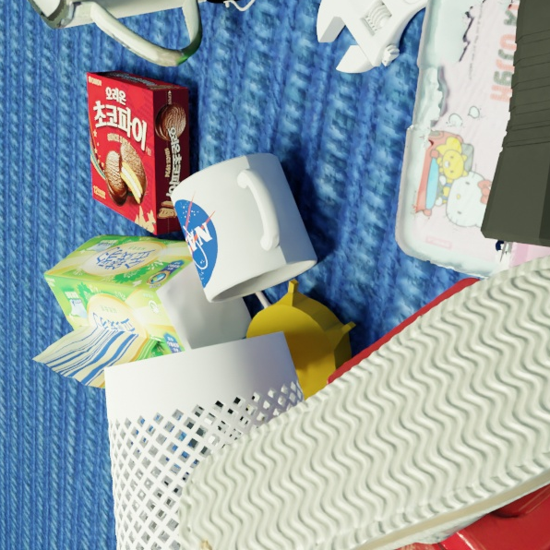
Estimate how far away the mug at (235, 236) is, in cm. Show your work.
Opposite edges: (217, 163), (264, 290)
Real size ≈ 10.5 cm
Size in the image = √((264 − 217)² + (290 − 163)²) = 135 px
Focal length ≈ 850 px
Distance = focal length × real size / size in the image = 850 × 10.5 / 135 = 66.1 cm
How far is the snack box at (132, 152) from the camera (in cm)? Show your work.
Opposite edges: (149, 78), (149, 232)
Real size ≈ 15.1 cm
Size in the image = 232 − 78 = 154 px
Distance = focal length × real size / size in the image = 850 × 15.1 / 154 = 83.3 cm
